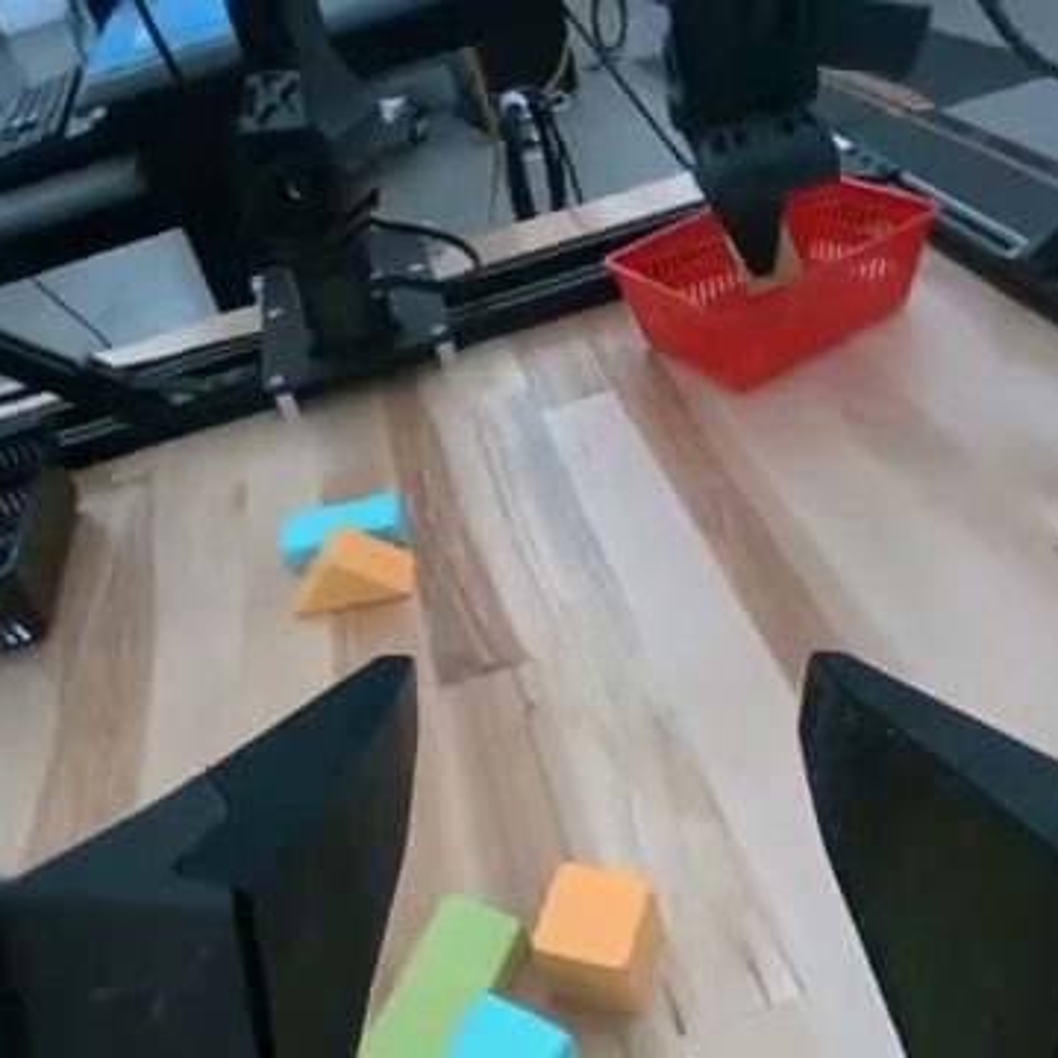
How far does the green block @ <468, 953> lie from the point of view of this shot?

~29.1 centimeters.

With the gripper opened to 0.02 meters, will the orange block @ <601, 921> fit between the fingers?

No.

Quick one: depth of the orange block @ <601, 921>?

~27.6 centimeters.

